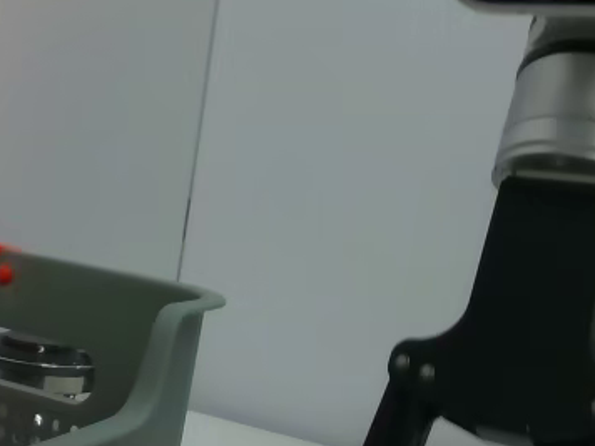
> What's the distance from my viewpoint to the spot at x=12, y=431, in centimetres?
45.6 centimetres
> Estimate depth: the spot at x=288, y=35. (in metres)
0.984 metres
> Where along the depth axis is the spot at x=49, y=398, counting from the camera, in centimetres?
45.1 centimetres
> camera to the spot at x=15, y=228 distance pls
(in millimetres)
735 millimetres
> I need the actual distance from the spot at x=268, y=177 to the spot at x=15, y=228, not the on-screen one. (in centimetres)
31.3 centimetres
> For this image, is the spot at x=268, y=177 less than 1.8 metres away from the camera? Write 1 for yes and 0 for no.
1
